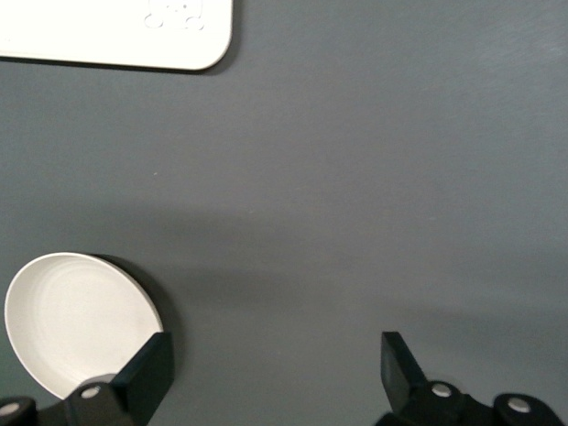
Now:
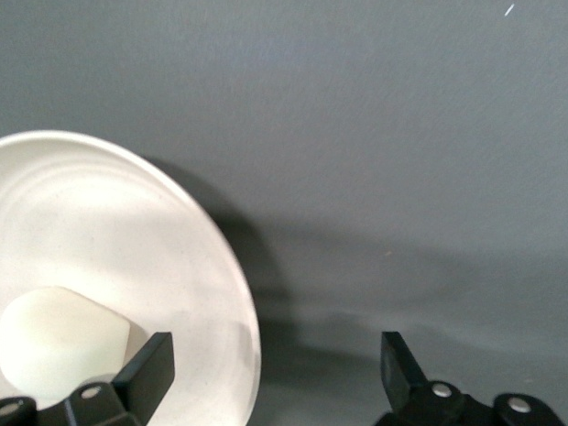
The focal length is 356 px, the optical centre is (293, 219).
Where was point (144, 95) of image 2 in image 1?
[109, 229]
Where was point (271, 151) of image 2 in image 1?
[166, 255]
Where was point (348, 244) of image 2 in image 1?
[202, 295]
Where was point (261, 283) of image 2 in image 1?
[166, 311]
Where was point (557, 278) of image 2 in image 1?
[284, 310]
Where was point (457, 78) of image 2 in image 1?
[236, 231]
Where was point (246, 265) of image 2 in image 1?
[159, 303]
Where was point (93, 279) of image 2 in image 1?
[87, 310]
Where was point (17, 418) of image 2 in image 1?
on the gripper
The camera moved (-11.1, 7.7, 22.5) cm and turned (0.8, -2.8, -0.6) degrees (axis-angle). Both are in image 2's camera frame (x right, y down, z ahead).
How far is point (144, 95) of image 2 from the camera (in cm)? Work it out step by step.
Same point in image 1: (109, 229)
Lens distortion: small
Without the rotation = (109, 229) rotated by (-0.8, 2.8, 0.6) degrees = (130, 232)
Shift in y = 232 - 95 = 137 px
Pixels from centre = 232 - 219 = 13 px
Depth = (focal length * move down - pixels from centre * move ahead) / shift = (356 * 7.7 - 13 * 22.5) / 137 = (2741.2 - 292.5) / 137 = 2448.7 / 137 = 17.9 cm
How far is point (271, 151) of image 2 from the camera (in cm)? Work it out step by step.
Same point in image 1: (166, 255)
Lens distortion: small
Without the rotation = (166, 255) rotated by (-0.8, 2.8, 0.6) degrees = (185, 258)
Shift in y = 258 - 151 = 107 px
Pixels from centre = 258 - 219 = 39 px
Depth = (focal length * move down - pixels from centre * move ahead) / shift = (356 * 7.7 - 39 * 22.5) / 107 = (2741.2 - 877.5) / 107 = 1863.7 / 107 = 17.4 cm
